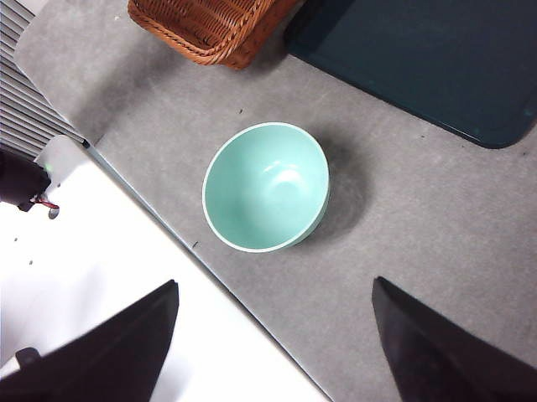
Q: how far are the fingertips from the teal bowl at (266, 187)? (Unit: mm)
around 264mm

